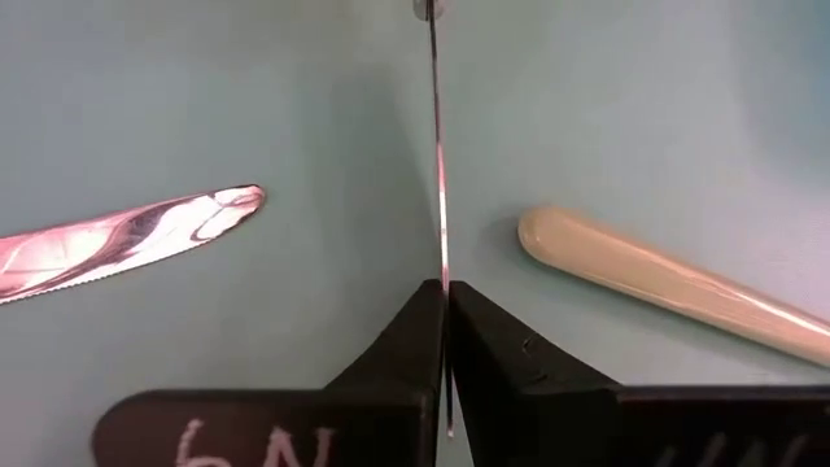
Teleop check: in the wrist view, should I jog up or down to line up with the slim pale yellow handle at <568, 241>, and how far, in centimetres? Use signs: + is down.
Answer: -1.2
What's the approach-axis offset to the slim pale yellow handle from the fingertips, in centimetres?
Answer: 1.2
In camera terms, does the TCP go up or down to point at the thin blade at <68, 254>?
Answer: up
Quick one: is the slim pale yellow handle leftward of the tool tip? (yes/no)
Answer: no
